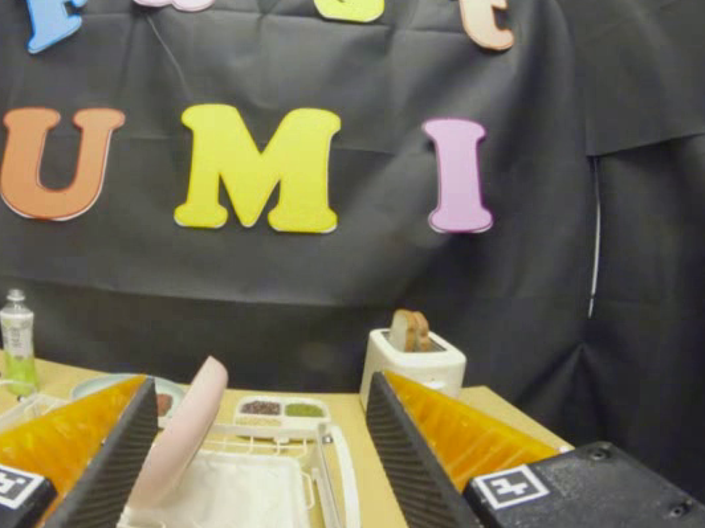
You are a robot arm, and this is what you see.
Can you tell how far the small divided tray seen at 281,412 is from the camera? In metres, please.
0.685
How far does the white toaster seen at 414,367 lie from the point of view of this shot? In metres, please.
0.603
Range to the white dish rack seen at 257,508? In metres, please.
0.378
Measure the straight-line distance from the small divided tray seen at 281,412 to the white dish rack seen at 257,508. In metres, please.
0.309
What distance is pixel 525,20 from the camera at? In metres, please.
0.935
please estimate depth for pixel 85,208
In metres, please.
0.767
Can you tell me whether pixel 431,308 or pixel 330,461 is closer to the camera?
pixel 330,461
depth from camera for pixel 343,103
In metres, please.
0.879
